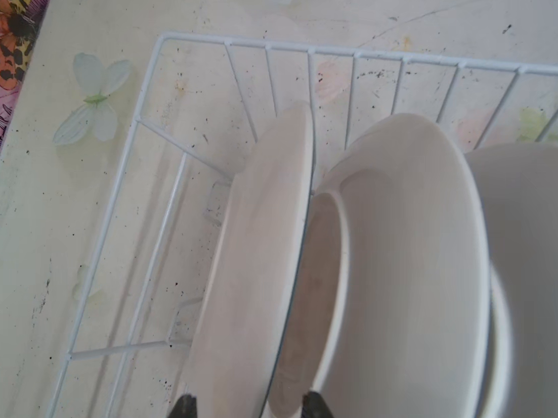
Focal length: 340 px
[request] Give me the depth of pixel (137, 296). (Unit: metres)
[reply] 0.312
[request] What depth would a depth sensor at the camera report for pixel (86, 411)? (Unit: metres)
[reply] 0.300
[request] Say whether pixel (140, 372) sits closer to the lens than pixel (540, 372) does. Reply YES or NO.
[reply] NO
[request] What is the distance between the camera and pixel (72, 228)? (Unit: metres)
[reply] 0.340
[request] am i right that pixel (155, 217) is further from camera than pixel (464, 185)
Reply YES or NO.
[reply] YES
[request] How far off is pixel (464, 185) from pixel (137, 296)? (Unit: metres)
[reply] 0.292
